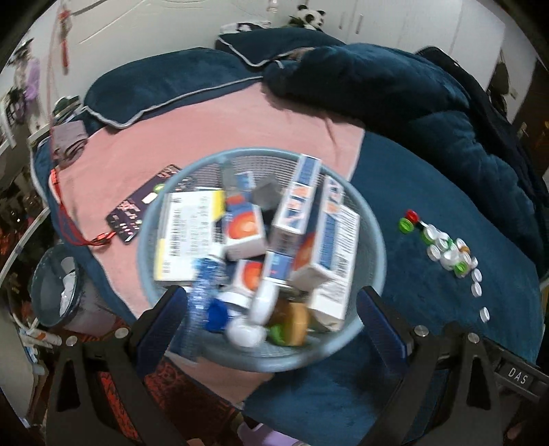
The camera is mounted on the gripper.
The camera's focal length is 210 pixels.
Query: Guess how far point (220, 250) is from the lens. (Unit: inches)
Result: 6.5in
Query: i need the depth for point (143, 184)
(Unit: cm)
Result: 29.1cm
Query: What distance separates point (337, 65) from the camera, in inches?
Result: 15.0in
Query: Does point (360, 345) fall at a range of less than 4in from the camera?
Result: No
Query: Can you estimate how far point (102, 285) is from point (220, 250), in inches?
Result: 9.3in
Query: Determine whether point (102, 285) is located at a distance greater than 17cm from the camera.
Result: Yes
